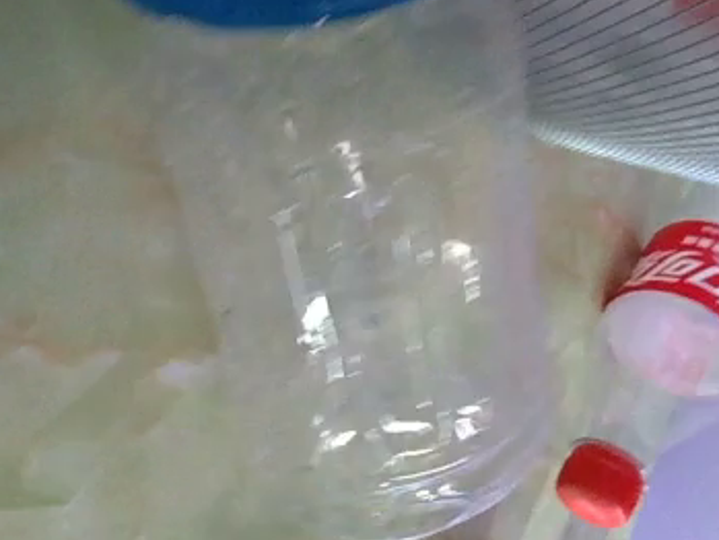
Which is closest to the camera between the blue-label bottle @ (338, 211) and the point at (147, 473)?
The point at (147, 473)
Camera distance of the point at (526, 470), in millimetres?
~314 mm
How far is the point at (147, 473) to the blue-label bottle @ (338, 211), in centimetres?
~7.1 cm
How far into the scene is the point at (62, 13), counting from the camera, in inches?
~5.0 in
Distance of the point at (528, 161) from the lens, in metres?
~0.255 m
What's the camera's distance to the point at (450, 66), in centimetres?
~21.0 cm
